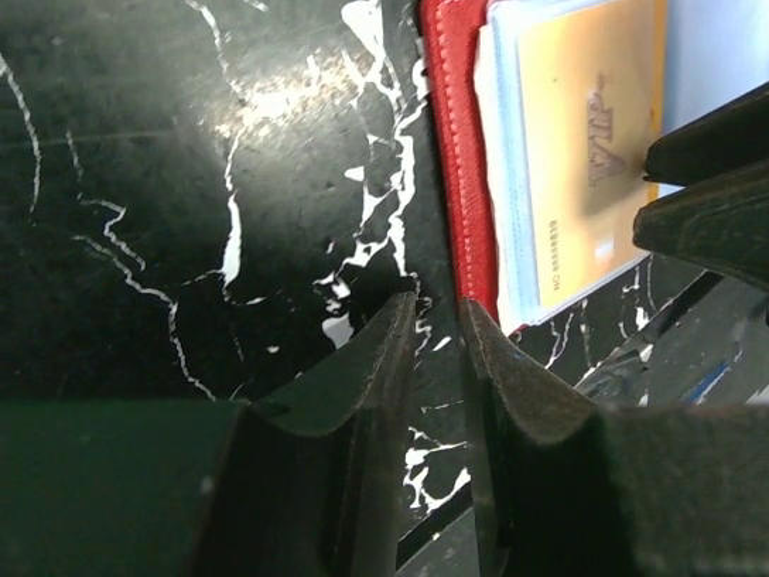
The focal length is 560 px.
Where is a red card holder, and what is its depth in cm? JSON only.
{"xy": [454, 10], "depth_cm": 12.7}
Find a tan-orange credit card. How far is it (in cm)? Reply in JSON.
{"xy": [591, 61], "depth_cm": 14.9}
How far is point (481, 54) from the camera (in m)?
0.131
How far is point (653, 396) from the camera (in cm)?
27.5
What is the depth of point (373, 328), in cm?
11.4
